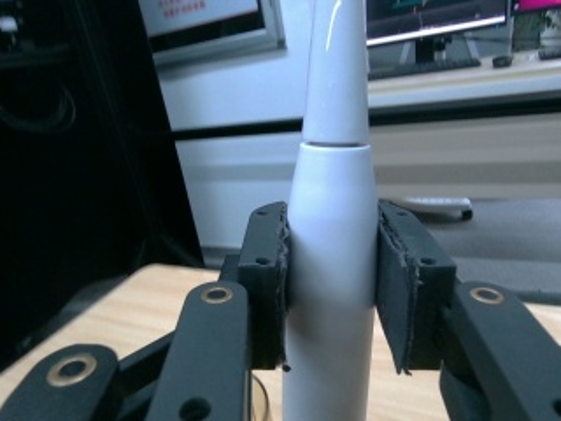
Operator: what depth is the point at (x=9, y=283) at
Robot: approximately 120.3 cm
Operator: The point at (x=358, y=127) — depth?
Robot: approximately 8.7 cm
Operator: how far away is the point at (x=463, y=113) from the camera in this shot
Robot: approximately 90.3 cm
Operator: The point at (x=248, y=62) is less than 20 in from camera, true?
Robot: no
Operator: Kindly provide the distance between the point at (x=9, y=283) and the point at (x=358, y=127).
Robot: approximately 142.6 cm
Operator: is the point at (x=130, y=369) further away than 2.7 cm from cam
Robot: yes
